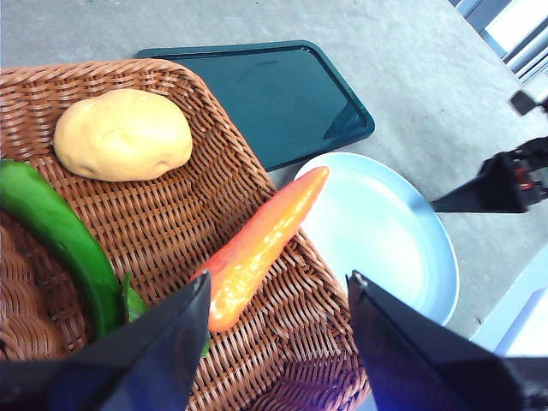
Do I correct left or right to get aligned with the dark tray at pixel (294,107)?
Options: right | left
right

The distance from the gripper fingertips to the small green vegetable at pixel (29,199) is what?
Options: 19 cm | 38 cm
19 cm

how far forward must the claw go to be level with the dark tray
Options: 36 cm | 51 cm | 74 cm
36 cm

